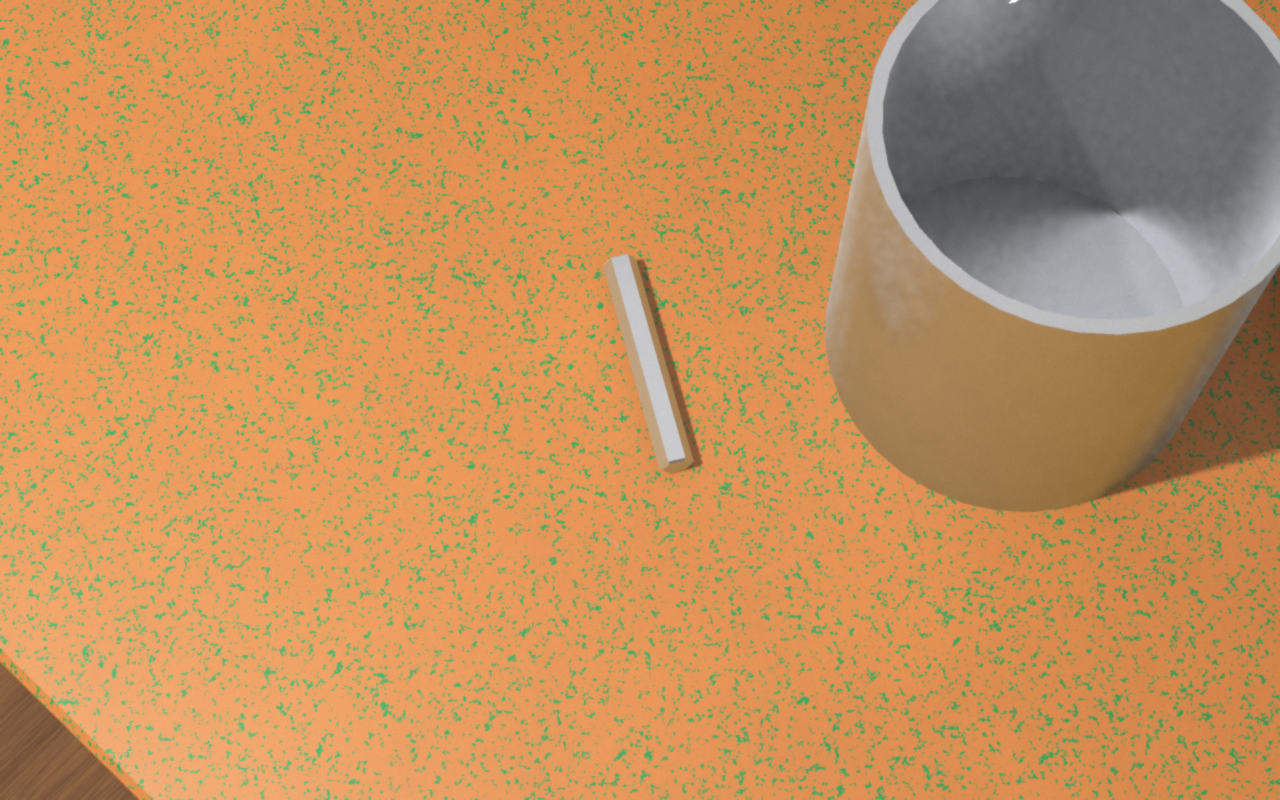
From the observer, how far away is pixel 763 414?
0.499 metres

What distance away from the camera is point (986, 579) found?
48.4 cm

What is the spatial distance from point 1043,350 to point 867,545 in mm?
90

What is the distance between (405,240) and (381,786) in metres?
0.132

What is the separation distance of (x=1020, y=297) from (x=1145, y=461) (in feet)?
0.163

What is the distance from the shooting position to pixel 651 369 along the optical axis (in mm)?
496

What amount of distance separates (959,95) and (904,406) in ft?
0.234

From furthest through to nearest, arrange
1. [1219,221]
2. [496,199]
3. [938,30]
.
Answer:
[496,199] → [1219,221] → [938,30]

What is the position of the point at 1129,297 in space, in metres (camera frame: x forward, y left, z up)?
(0.507, -0.115, 0.024)

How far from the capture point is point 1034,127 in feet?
1.632

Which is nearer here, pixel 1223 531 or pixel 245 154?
pixel 1223 531

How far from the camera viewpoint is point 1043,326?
1.319 feet

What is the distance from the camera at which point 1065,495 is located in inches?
18.98

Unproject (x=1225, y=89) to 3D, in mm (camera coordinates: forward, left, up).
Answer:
(447, -122, 64)

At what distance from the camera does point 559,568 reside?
484 mm

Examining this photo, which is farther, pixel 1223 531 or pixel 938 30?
pixel 1223 531

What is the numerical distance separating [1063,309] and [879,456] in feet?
0.187

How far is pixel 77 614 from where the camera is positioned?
0.480 meters

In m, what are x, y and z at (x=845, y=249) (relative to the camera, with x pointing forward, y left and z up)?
(0.460, -0.044, 0.032)

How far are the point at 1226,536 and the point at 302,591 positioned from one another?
0.685 ft

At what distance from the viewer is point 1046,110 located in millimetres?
490

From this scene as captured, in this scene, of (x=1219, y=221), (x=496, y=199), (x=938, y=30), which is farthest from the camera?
(x=496, y=199)
